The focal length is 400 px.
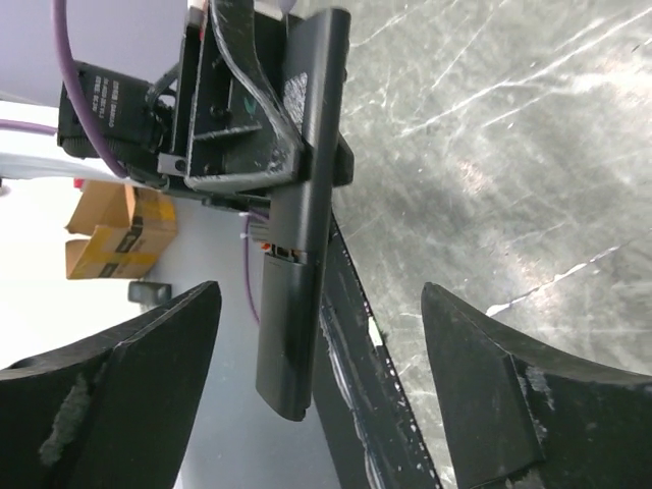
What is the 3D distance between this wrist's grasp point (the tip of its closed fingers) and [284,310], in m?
0.017

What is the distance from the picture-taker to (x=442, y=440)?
0.342 metres

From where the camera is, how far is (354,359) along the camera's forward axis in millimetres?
420

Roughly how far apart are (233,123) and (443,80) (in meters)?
0.258

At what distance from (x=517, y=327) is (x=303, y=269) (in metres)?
0.228

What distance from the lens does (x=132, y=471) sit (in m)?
0.086

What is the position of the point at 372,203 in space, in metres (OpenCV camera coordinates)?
(0.041, -0.041, 0.428)

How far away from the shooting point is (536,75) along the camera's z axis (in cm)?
31.8

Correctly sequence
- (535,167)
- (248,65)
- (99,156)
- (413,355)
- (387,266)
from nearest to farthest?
(248,65) → (99,156) → (535,167) → (413,355) → (387,266)

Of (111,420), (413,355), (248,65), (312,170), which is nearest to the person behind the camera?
(111,420)

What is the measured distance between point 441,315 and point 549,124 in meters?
0.257

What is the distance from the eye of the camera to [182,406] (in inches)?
4.44

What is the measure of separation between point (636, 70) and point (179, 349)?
13.01 inches

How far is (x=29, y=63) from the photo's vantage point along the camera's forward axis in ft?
1.920

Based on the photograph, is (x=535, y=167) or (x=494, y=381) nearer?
(x=494, y=381)

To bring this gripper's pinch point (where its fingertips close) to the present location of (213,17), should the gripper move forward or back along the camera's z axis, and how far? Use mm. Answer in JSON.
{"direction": "forward", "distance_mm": 41}

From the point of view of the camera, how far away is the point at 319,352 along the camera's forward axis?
45.6 centimetres

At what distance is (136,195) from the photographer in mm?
719

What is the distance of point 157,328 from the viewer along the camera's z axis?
0.098 m

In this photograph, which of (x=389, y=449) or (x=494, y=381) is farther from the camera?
(x=389, y=449)

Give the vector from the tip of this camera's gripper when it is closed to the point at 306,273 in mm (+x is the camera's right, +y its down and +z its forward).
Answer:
(-5, -7, 1)

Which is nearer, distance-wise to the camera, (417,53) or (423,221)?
(423,221)

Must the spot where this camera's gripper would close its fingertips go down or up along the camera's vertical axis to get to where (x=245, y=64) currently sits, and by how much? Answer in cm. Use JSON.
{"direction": "up", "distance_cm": 9.9}

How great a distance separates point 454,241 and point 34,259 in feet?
7.426

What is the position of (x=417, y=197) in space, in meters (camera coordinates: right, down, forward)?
(0.081, -0.044, 0.388)

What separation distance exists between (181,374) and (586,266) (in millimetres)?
278

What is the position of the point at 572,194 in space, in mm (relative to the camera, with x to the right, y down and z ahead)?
(175, -35, 291)
